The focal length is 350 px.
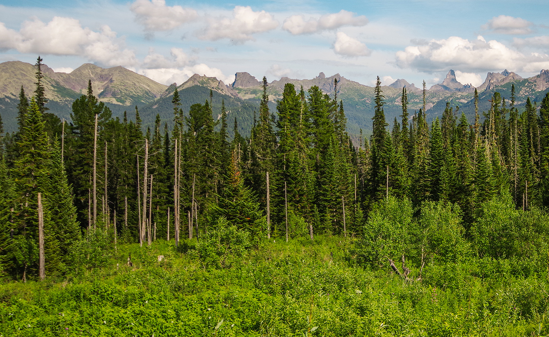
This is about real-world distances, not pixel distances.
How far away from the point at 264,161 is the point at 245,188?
1353 cm

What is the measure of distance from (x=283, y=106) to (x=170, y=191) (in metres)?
23.8

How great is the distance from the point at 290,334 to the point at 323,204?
150 ft

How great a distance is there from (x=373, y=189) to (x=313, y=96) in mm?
19983

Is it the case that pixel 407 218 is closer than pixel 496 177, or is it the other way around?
pixel 407 218

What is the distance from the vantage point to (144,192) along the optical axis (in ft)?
121

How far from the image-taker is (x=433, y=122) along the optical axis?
2827 inches

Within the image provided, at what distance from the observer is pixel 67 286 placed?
55.8 ft

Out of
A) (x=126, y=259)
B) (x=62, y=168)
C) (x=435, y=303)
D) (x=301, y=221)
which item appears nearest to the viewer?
(x=435, y=303)

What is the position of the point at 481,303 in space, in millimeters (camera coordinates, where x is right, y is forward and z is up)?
(10534, 18480, -6863)

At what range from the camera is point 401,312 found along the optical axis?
46.7 ft

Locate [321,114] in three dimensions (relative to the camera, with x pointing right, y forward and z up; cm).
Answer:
(773, 5854, 897)

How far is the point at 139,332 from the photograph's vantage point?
35.8 feet

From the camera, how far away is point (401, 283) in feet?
78.2

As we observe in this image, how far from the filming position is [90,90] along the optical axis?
57.3 meters

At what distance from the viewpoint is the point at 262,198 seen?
5502cm

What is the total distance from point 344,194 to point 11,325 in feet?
170

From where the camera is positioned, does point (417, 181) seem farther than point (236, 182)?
Yes

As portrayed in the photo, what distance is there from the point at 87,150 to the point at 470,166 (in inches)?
2419

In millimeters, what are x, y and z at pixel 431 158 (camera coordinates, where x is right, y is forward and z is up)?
(26054, 59696, 1654)

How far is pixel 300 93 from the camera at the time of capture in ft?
209

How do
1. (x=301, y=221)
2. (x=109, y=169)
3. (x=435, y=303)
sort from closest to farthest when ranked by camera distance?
1. (x=435, y=303)
2. (x=301, y=221)
3. (x=109, y=169)

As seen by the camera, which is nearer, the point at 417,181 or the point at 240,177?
the point at 240,177
